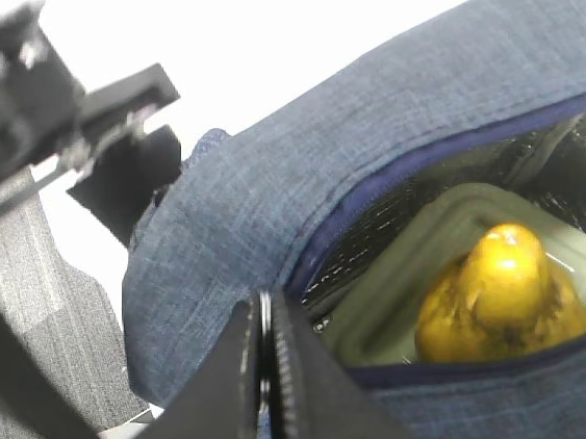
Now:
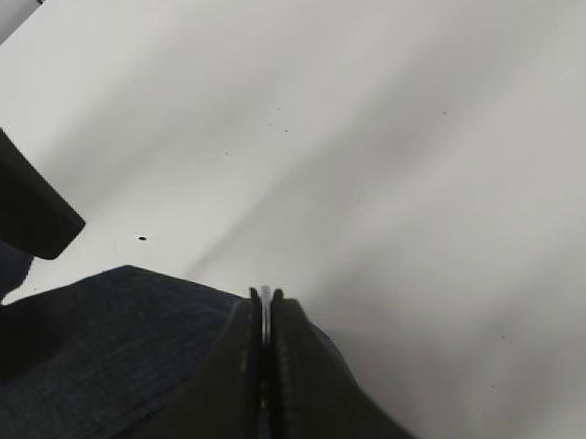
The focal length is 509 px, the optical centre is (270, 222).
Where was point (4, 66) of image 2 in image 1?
out of view
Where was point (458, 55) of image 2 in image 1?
out of view
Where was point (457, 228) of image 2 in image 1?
out of view
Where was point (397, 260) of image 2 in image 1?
out of view
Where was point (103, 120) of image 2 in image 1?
out of view
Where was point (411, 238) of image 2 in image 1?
out of view
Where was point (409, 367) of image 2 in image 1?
out of view
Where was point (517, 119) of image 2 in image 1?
out of view
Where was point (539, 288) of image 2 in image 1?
out of view
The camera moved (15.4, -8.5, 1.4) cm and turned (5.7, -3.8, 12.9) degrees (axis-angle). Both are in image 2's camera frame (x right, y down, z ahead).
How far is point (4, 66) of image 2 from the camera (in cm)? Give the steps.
In image 1: out of view, so can't triangulate
Depth by eye ~ 62.6 cm
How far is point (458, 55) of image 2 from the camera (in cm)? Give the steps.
In image 1: out of view, so can't triangulate
Depth by eye ~ 35.1 cm
